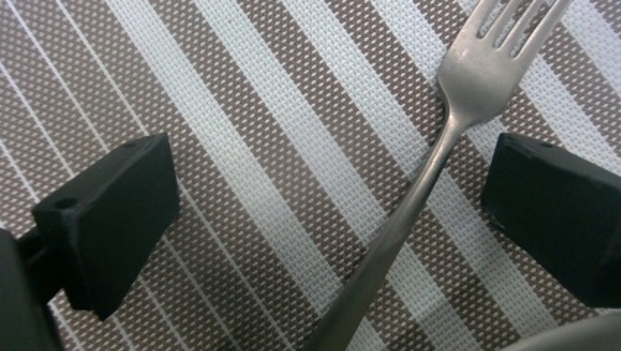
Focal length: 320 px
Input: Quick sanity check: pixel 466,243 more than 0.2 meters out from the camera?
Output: Nope.
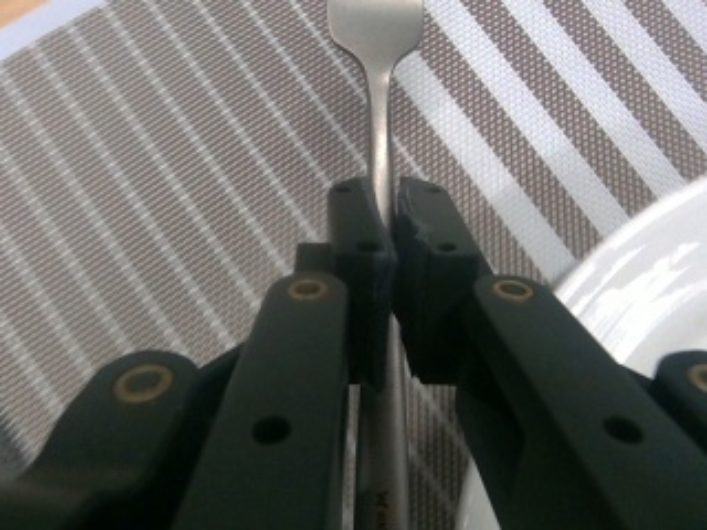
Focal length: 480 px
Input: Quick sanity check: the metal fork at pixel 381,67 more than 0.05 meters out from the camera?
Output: Yep.
